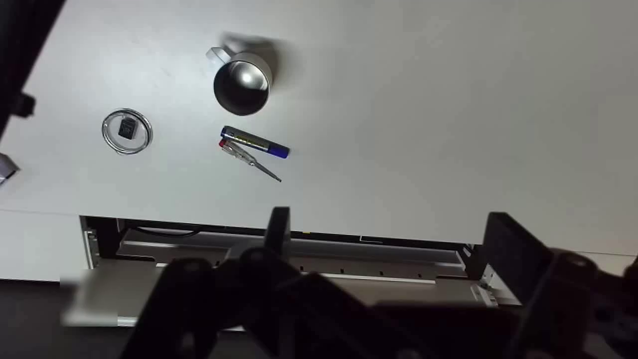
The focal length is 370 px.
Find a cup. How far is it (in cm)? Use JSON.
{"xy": [242, 83], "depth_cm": 62.6}
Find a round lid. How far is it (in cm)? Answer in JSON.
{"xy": [127, 131], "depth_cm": 66.3}
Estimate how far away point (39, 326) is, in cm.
74.2
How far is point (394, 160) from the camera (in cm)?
74.0
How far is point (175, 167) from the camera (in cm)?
70.9
